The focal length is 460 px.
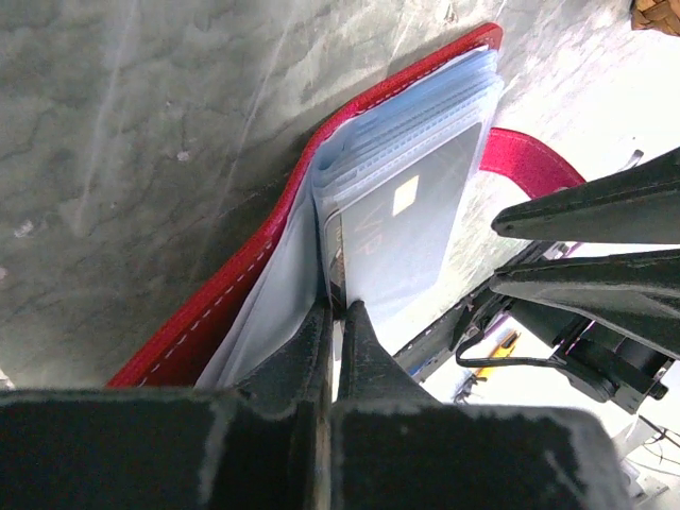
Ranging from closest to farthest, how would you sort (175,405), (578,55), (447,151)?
(175,405) → (447,151) → (578,55)

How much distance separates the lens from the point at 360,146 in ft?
0.360

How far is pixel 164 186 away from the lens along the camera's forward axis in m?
0.091

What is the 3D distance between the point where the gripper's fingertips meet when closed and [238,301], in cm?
5.5

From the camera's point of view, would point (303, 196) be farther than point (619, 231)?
No

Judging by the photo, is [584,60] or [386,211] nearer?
[386,211]

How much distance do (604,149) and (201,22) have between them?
0.387m

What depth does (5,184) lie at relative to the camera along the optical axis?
0.070 m

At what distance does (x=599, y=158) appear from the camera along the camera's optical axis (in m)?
0.383

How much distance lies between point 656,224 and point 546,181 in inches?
2.40

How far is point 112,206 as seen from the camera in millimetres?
85

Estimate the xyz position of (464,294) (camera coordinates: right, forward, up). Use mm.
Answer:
(95, 343, -30)

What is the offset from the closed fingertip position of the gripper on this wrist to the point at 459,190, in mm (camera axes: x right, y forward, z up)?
(38, 0, 40)

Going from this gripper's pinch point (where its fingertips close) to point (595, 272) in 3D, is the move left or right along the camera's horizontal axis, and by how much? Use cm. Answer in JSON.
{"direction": "right", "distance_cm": 6.4}

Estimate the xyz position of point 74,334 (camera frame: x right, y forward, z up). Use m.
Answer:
(-0.056, 0.099, -0.017)

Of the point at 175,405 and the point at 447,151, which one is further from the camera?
the point at 447,151

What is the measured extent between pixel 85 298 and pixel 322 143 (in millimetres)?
60

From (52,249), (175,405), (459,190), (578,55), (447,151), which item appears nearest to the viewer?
(175,405)

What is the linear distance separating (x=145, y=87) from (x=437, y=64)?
2.99 inches

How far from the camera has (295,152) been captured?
11.1 cm

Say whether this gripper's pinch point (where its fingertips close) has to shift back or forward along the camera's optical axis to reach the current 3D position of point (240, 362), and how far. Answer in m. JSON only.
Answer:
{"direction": "back", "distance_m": 0.040}

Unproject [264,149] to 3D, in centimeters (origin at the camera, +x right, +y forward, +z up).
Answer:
(-1.7, 10.3, 2.3)

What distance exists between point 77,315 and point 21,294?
0.044ft

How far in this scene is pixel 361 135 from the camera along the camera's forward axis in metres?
0.112

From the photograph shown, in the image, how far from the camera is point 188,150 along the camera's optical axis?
0.292 ft

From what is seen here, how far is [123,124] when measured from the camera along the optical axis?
7.7cm

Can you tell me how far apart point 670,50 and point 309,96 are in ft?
1.143
